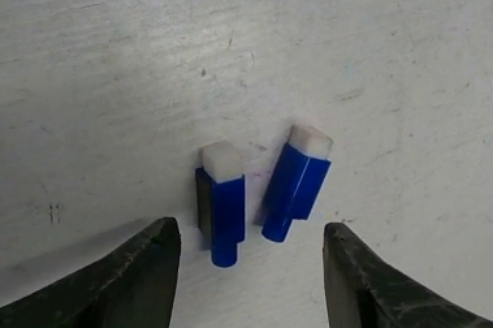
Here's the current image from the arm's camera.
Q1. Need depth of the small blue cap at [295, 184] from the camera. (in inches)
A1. 6.6 in

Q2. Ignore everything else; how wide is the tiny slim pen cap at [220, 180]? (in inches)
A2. 0.6 in

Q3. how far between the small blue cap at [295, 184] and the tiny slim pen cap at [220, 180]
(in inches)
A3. 1.1 in

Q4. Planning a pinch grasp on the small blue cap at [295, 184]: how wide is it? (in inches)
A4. 0.6 in

